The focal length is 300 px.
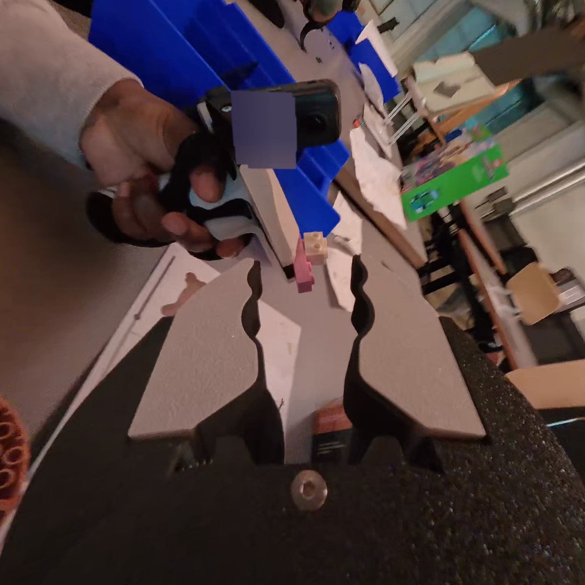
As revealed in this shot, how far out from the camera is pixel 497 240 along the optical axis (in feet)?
9.076

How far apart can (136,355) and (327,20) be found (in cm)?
97.7

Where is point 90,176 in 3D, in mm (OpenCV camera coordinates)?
(-168, -98, 260)

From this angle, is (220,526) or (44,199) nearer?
(220,526)

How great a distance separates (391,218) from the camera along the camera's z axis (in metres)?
0.708

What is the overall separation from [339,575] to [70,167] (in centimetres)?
31.3

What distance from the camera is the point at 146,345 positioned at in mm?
85

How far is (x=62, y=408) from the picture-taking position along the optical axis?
0.631 ft

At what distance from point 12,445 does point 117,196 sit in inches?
5.25

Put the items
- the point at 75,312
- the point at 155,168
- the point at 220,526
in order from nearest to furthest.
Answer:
1. the point at 220,526
2. the point at 155,168
3. the point at 75,312

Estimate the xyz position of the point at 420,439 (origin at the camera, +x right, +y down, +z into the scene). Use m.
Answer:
(0.027, 0.030, 0.061)

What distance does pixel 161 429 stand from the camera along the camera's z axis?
0.213 feet

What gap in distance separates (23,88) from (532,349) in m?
2.830

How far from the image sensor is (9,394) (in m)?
0.179

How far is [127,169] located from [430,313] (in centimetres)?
19.8

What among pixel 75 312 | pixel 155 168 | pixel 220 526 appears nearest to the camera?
pixel 220 526

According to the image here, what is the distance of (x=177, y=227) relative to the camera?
16.7 centimetres

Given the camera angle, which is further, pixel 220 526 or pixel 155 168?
pixel 155 168

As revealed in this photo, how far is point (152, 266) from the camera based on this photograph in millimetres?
270

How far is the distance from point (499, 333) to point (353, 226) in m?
1.392

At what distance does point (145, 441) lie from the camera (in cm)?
6.3

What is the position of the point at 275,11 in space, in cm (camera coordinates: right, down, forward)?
(-3.3, -63.4, 65.8)
